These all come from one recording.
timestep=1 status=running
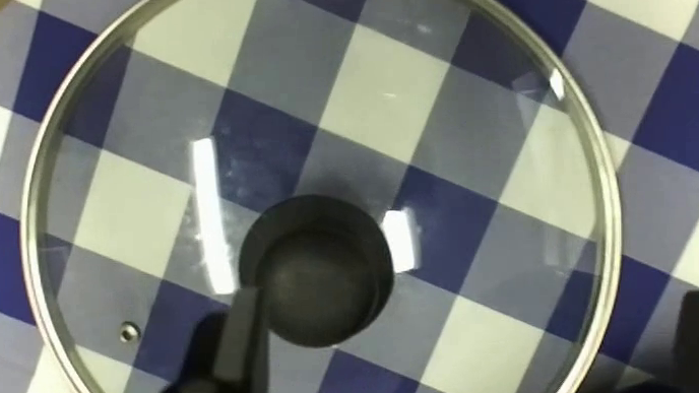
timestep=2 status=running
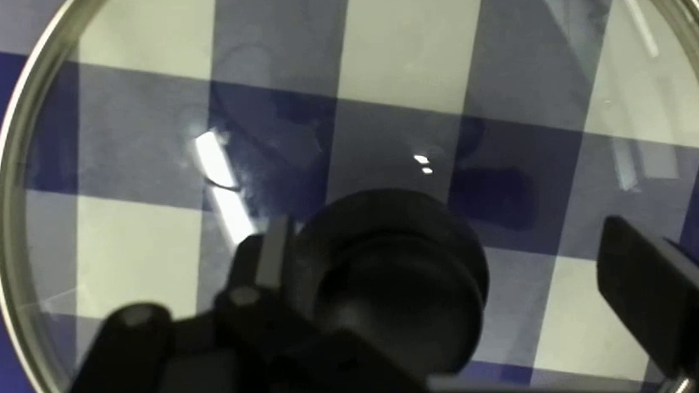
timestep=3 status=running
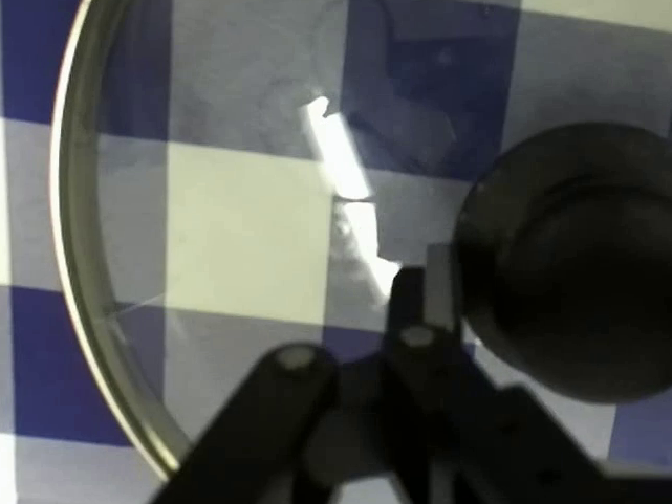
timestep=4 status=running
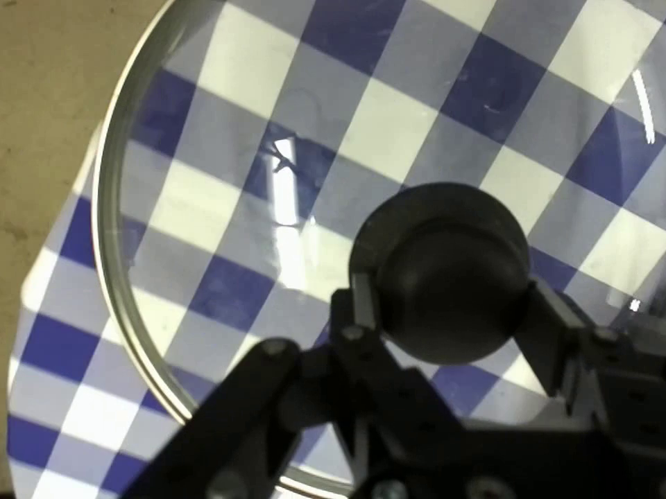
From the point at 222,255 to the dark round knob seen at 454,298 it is twenty centimetres.
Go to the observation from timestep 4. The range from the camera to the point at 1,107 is one hundred seven centimetres.
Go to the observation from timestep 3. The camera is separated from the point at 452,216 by twenty centimetres.
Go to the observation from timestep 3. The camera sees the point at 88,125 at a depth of twenty centimetres.
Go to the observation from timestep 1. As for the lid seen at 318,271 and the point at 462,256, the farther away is the point at 462,256.
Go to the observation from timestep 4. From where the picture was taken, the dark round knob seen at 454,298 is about fifteen centimetres away.
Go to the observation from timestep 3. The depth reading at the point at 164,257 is twenty-one centimetres.
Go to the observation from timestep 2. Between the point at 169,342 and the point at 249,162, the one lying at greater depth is the point at 249,162.
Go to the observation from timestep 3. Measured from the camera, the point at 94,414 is twenty-three centimetres away.
